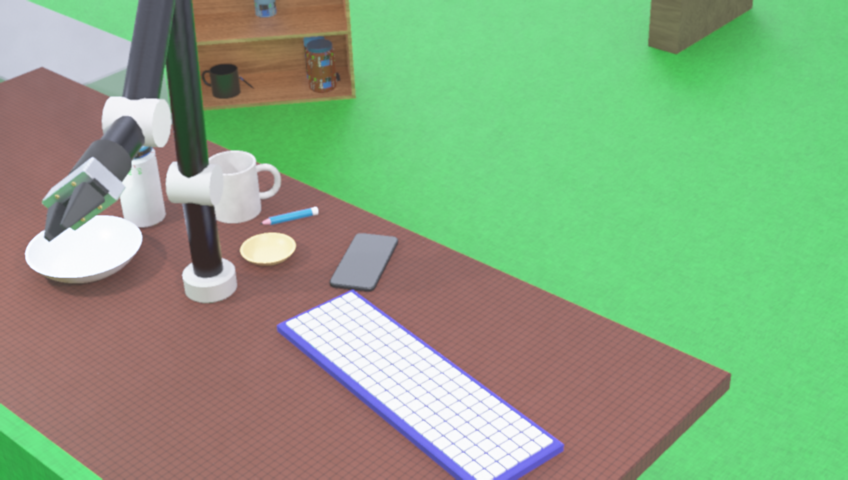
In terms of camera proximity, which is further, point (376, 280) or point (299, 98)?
point (299, 98)

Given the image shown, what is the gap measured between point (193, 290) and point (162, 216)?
244 millimetres

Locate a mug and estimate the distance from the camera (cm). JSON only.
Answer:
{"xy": [241, 186], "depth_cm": 193.7}

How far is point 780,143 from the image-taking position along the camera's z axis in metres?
3.549

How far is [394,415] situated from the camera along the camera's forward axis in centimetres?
153.7

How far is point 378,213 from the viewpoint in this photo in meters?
3.294

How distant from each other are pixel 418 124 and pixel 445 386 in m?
2.214

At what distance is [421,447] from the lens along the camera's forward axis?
149.6cm

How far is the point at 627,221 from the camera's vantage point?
3.218m

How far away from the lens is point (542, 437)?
1489 mm

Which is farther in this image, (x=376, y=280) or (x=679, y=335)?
(x=679, y=335)

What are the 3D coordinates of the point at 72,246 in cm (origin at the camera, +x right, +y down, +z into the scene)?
(-54.3, 1.0, 190.6)

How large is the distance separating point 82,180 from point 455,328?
58.8cm

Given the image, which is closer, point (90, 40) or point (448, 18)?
point (90, 40)

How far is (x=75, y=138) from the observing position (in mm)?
2234

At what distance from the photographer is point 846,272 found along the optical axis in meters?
2.988

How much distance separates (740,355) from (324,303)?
1.304 metres

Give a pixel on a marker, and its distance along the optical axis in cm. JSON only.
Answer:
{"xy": [291, 216], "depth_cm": 196.0}

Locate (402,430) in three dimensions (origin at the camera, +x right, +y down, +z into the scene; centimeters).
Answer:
(-2.6, 23.5, 152.0)
